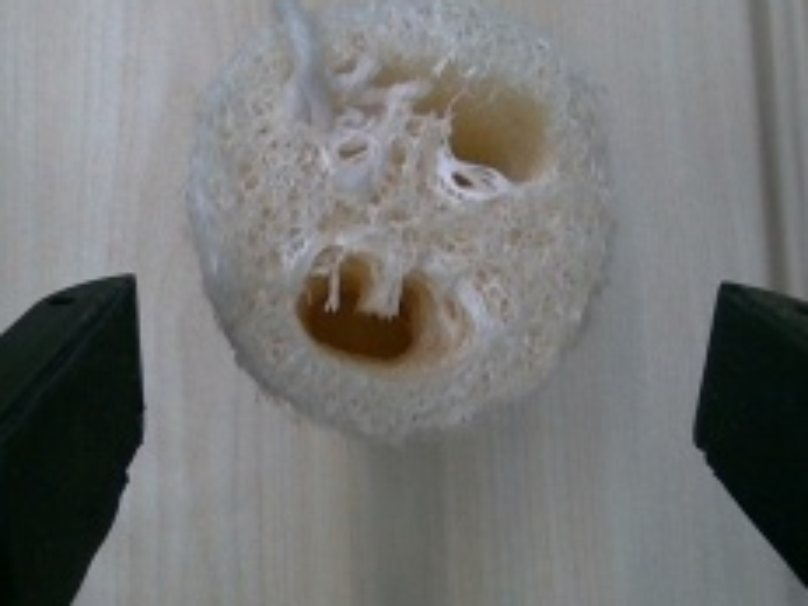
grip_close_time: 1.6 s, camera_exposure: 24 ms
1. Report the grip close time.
1.6 s
2. To pick up the loofah at 400,218, how wide is it across? Reply in plain English.
Around 5.7 cm across.
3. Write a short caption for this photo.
A natural loofah between two black gripper fingers
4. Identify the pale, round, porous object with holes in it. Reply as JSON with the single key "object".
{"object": "loofah"}
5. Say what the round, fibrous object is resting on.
A pale wood-grain surface
